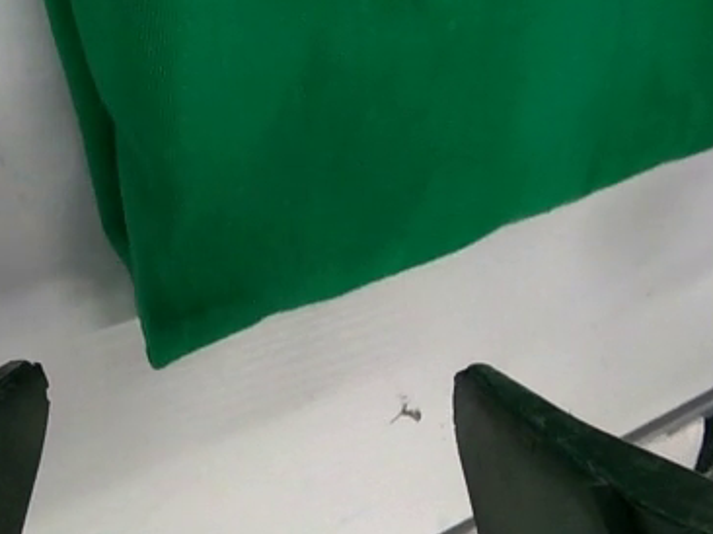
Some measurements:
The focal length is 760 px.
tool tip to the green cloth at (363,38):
7.2 centimetres.
